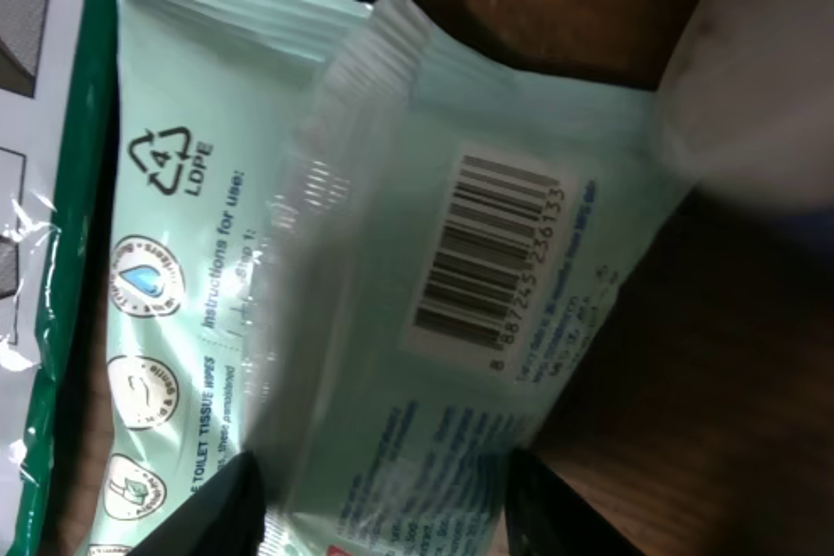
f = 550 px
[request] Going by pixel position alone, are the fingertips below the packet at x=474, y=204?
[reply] yes
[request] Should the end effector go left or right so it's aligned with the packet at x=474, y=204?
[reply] right
